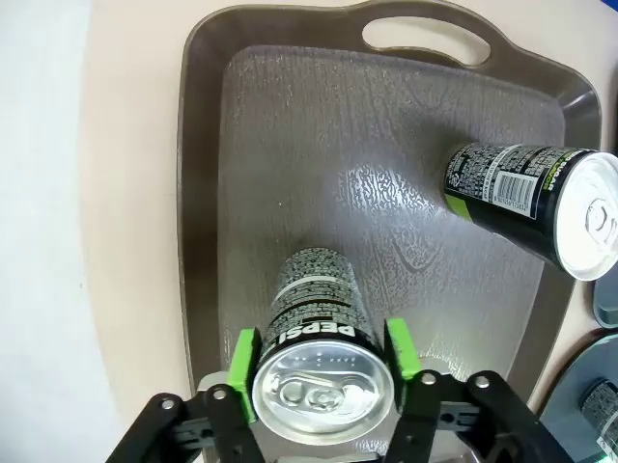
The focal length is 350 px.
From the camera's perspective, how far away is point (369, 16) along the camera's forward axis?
16.7 cm

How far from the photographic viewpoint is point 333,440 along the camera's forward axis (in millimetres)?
111

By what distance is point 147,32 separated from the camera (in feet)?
0.605

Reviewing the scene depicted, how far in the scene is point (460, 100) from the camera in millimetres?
200

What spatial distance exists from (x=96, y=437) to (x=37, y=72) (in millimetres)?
357

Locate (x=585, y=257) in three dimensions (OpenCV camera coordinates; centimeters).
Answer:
(10.7, 0.8, 10.5)

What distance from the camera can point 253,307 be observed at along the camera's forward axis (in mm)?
236

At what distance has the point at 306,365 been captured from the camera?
0.106 m

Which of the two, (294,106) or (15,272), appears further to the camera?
(15,272)

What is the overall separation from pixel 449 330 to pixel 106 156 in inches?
10.94

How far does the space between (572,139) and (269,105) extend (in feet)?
0.731

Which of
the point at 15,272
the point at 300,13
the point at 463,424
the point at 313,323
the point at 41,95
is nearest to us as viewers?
the point at 463,424

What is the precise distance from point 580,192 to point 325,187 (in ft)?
0.478

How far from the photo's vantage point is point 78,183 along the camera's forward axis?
0.691 ft

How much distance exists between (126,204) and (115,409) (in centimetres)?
20.3

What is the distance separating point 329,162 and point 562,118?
0.601ft

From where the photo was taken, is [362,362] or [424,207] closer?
[362,362]

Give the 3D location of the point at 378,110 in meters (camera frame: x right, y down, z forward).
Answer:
(0.042, -0.077, 0.202)

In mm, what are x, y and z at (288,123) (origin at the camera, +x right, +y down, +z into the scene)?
(-13, -68, 203)

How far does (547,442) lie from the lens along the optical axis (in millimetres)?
64

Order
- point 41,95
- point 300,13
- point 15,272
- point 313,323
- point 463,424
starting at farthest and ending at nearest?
1. point 15,272
2. point 41,95
3. point 300,13
4. point 313,323
5. point 463,424

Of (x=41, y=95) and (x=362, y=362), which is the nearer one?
(x=362, y=362)

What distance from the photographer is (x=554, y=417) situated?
28.9 cm
